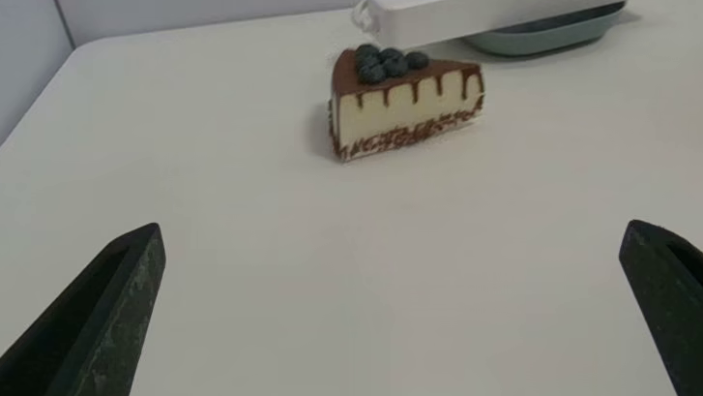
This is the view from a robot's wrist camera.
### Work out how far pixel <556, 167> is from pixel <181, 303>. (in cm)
21.9 centimetres

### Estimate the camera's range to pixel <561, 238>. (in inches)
12.2 inches

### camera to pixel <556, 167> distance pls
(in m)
0.360 metres

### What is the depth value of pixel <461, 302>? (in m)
0.279 metres

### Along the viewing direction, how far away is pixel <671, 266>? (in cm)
10.7 centimetres

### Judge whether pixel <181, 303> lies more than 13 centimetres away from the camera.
yes

